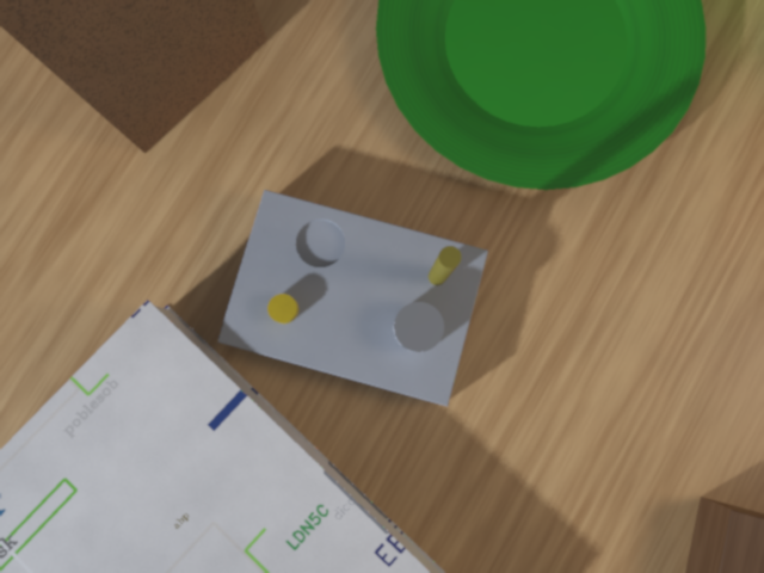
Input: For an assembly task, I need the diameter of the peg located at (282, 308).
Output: Around 1.5 cm.
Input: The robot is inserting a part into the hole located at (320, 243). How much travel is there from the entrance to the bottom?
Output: Around 0.3 cm.
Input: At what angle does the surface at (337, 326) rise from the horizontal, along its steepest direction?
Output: Around 0°.
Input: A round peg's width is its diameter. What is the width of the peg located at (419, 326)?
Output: Around 2.6 cm.
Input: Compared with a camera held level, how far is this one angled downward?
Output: Around 83°.
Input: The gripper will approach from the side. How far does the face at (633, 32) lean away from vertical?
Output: Around 67°.
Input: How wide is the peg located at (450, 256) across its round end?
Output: Around 1.0 cm.
